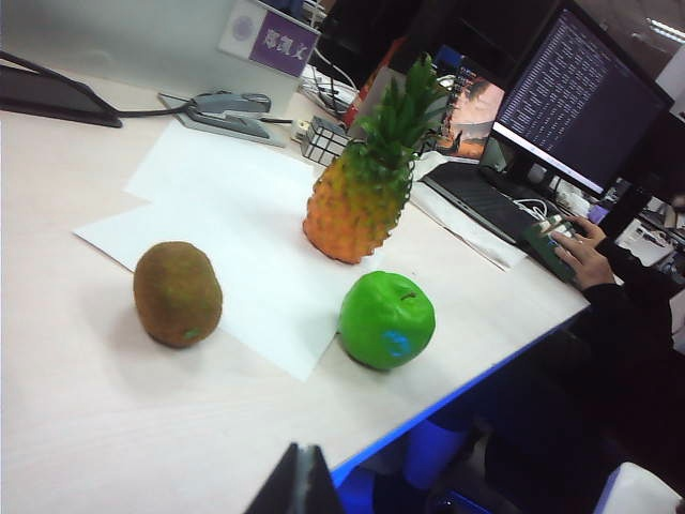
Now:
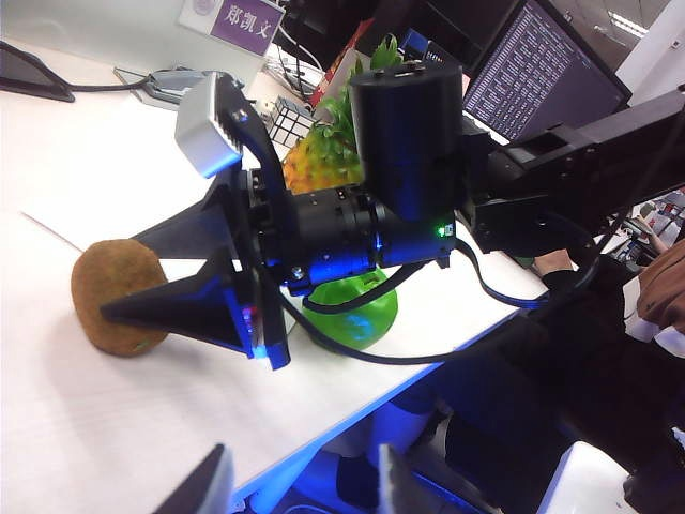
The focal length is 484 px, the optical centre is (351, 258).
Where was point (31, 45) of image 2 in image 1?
[82, 75]
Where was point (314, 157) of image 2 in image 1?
[349, 175]
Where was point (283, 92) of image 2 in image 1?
[318, 112]
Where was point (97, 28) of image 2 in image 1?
[143, 56]
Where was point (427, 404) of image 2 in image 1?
[464, 421]
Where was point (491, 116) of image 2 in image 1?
[527, 128]
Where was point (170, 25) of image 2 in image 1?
[211, 51]
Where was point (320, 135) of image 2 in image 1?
[356, 153]
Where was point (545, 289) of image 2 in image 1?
[586, 303]
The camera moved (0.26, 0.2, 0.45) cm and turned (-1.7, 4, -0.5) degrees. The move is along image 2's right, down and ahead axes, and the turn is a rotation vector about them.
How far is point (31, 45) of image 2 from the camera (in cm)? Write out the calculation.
Match in image 1: (82, 75)
Lens distortion: small
Corrected for the turn = (82, 75) rotated by (1.7, -4, 0.5) degrees = (34, 47)
Parallax in x = 34 − 31 = 3 px, too small to triangulate
Depth ≈ 59.6 cm
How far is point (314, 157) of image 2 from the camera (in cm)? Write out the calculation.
Match in image 1: (349, 175)
Lens distortion: small
Corrected for the turn = (349, 175) rotated by (1.7, -4, 0.5) degrees = (316, 160)
Parallax in y = 160 − 157 = 3 px, too small to triangulate
Depth ≈ 49.2 cm
